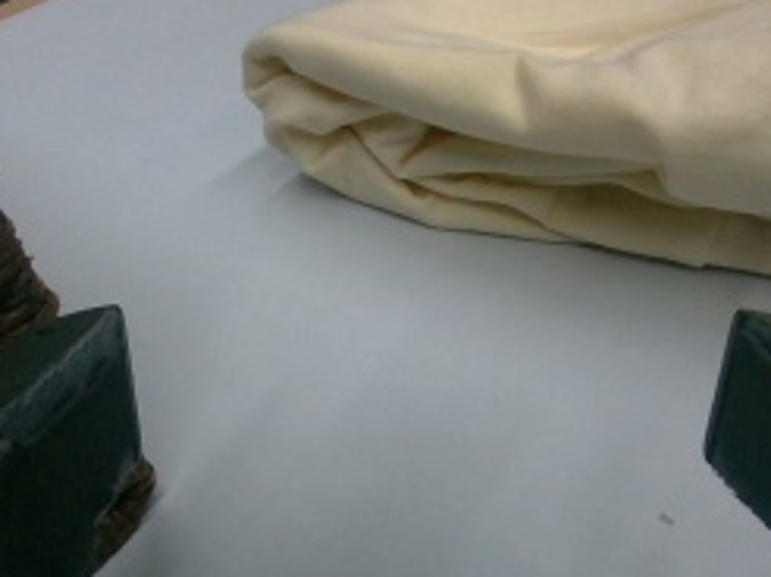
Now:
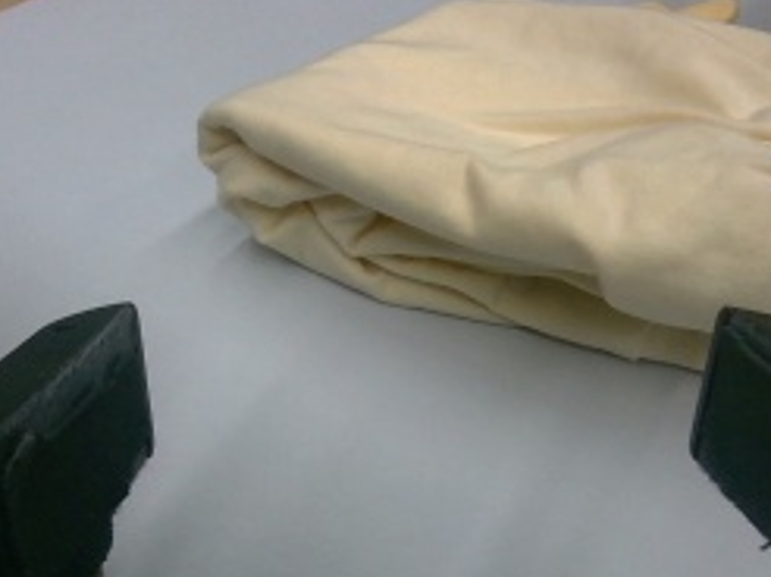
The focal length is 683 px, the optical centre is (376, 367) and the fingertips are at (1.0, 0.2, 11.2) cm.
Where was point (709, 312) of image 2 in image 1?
out of view
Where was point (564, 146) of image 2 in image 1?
[618, 46]
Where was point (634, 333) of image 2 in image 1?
[699, 238]
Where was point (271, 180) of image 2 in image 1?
[316, 105]
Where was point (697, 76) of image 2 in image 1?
out of view
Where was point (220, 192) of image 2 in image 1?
[267, 126]
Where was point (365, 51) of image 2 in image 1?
out of view
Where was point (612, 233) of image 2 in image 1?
[674, 108]
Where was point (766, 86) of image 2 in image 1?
out of view
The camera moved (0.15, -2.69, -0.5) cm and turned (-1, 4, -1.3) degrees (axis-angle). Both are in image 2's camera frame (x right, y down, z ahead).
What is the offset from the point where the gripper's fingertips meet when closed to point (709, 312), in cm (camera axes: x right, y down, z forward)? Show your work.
Match in image 1: out of view, so can't triangulate
Depth ≈ 15.6 cm
Right of the camera = (x - centre x) * depth / focal length = (709 - 376) * 15.6 / 683 = 7.6 cm
Down from the camera = (y - centre y) * depth / focal length = (312 - 367) * 15.6 / 683 = -1.3 cm
From the fingertips = (right, down, depth) - fingertips = (7.6, -1.3, 15.6) - (1.0, 0.2, 11.2) = (6.6, -1.5, 4.4) cm
Would closing now pinch that exact spot? no
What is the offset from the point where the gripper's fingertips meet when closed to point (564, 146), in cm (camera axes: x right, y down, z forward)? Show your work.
Match in image 1: (618, 46)
Lens distortion: small
Without the rotation = (618, 46) rotated by (1, -4, 1.3) degrees = (574, 44)
Parallax in y = 44 - 146 = -102 px
Pixels from centre = 44 - 367 = -323 px
Depth = (focal length * move down - pixels from centre * move ahead) / parallax = (683 * (-2.69) - (-323) * (-0.5)) / (-102) = (-1837.27 - 161.5) / (-102) = -1998.77 / (-102) = 19.6 cm
Right of the camera = (x - centre x) * depth / focal length = (564 - 376) * 19.6 / 683 = 5.4 cm
Down from the camera = (y - centre y) * depth / focal length = (146 - 367) * 19.6 / 683 = -6.3 cm
From the fingertips = (right, down, depth) - fingertips = (5.4, -6.3, 19.6) - (1.0, 0.2, 11.2) = (4.4, -6.5, 8.4) cm
Would closing now pinch that exact spot? no
